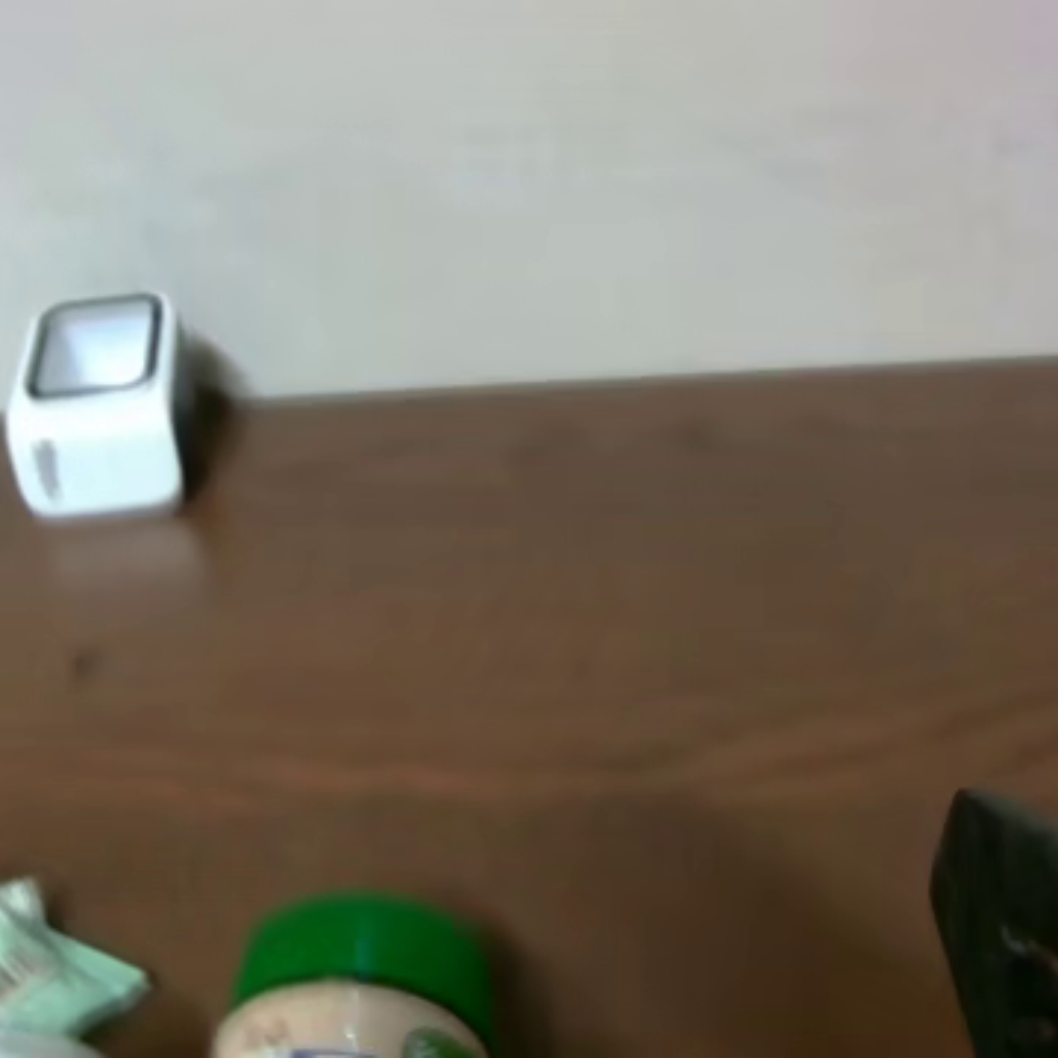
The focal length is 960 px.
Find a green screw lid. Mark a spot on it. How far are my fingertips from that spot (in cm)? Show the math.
Where the fingertips would meet: pixel (441, 875), depth ≈ 9.5 cm
Green screw lid: pixel (371, 938), depth ≈ 22.0 cm
Forward = object depth - fingertip depth = 22.0 - 9.5 = 12.5 cm
Right of the fingertips ≈ -1.6 cm
Down from the fingertips ≈ 6.1 cm
Total distance = √(forward² + right² + down²) = √(12.5² + (-1.6)² + 6.1²) = 14.0 cm
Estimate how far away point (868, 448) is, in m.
0.525
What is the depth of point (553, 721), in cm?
36.7
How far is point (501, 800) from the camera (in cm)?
33.6
